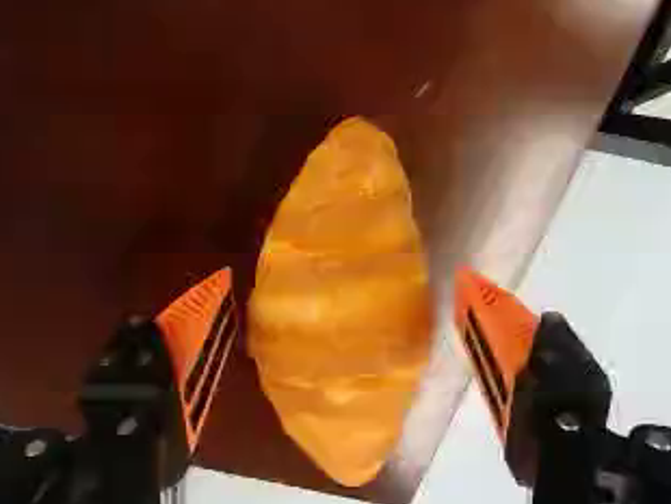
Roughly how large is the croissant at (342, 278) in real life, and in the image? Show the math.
Real size ≈ 13.1 cm
Endpoints: (331, 475), (351, 119)
Apparent size = sqrt((351 - 331)^2 + (475 - 119)^2) = 357 px
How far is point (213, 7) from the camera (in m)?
0.18
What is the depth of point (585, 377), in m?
0.13
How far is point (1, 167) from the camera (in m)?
0.17
